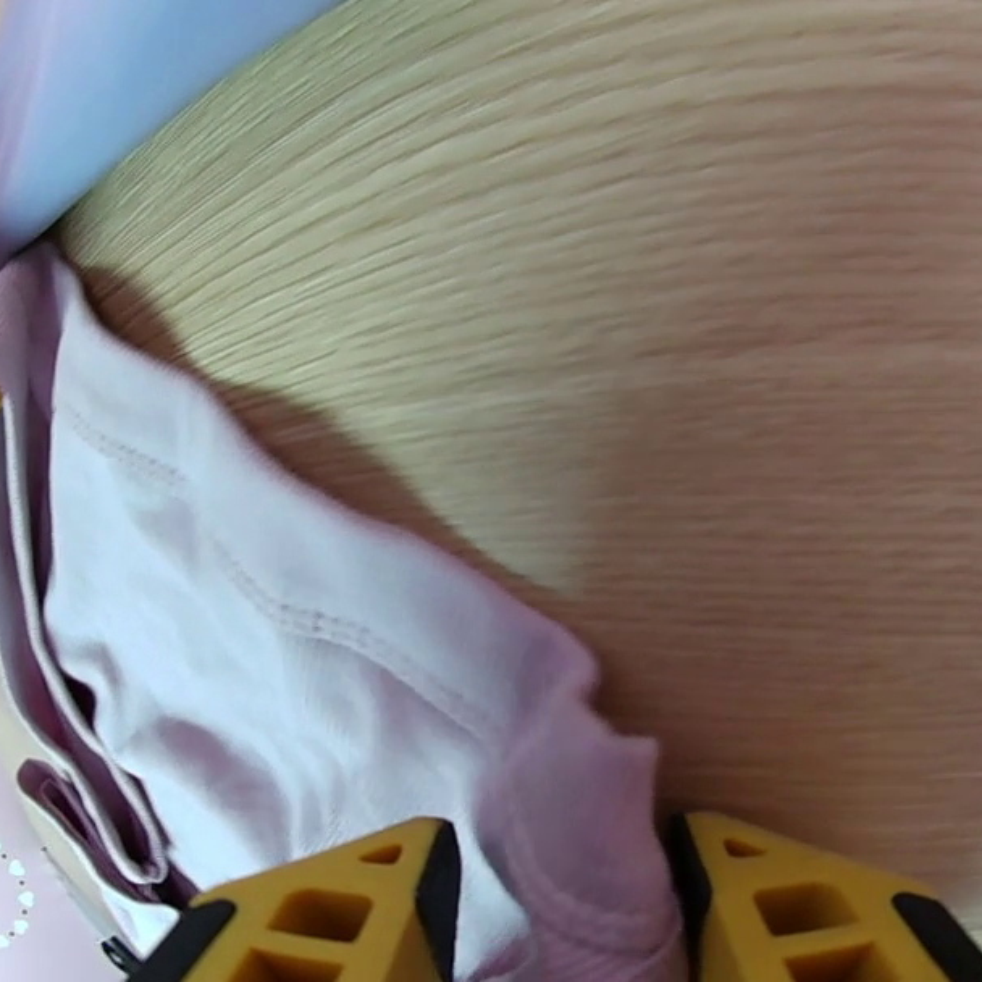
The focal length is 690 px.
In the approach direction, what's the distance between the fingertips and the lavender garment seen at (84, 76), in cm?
4.6

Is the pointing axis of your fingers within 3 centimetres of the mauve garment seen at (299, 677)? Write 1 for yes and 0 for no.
0

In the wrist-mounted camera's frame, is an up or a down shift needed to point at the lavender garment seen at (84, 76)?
up

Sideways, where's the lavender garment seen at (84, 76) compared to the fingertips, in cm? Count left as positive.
8.6

